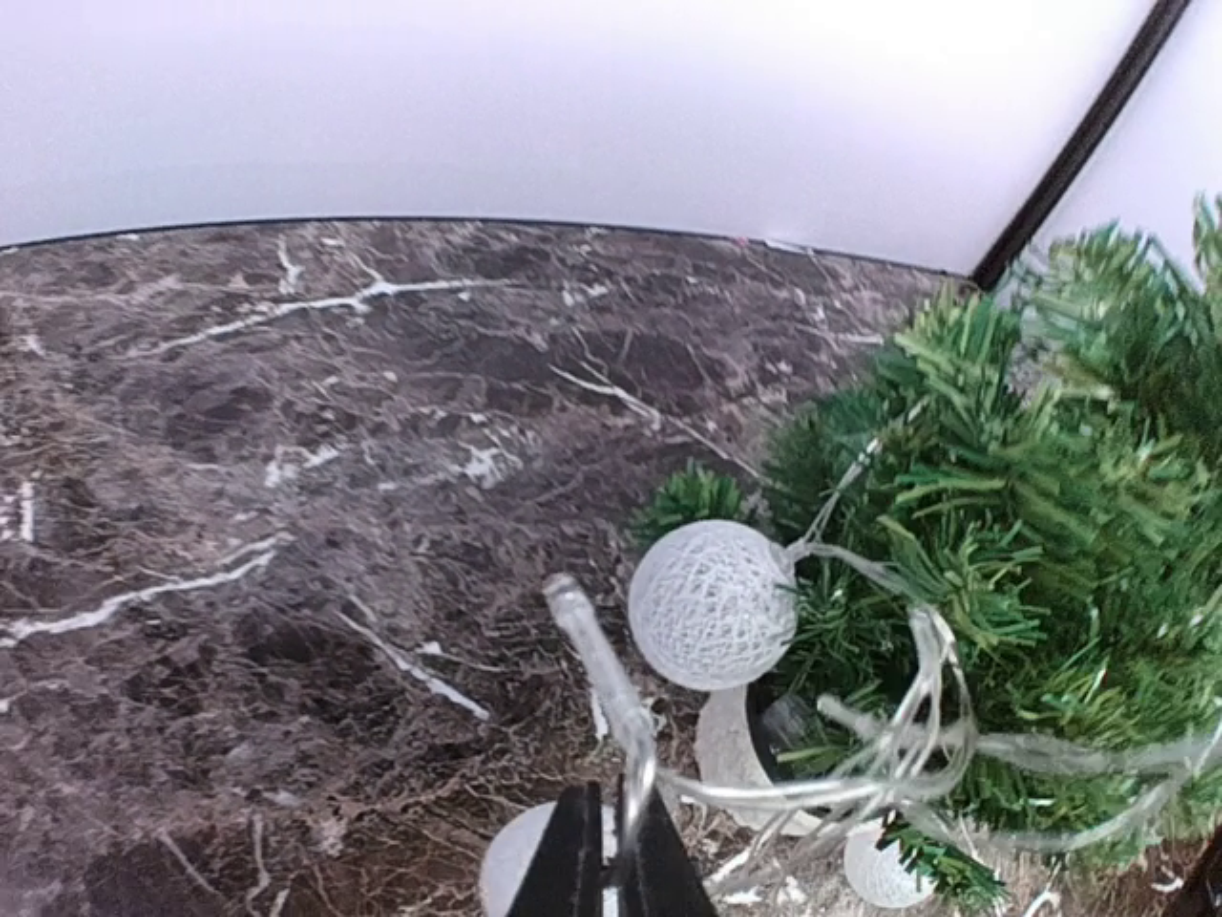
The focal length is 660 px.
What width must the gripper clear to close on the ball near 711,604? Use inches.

1.8 in

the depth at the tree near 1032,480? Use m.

0.117 m

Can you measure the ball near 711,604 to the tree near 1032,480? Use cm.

8.7 cm

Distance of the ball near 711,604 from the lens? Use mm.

168 mm

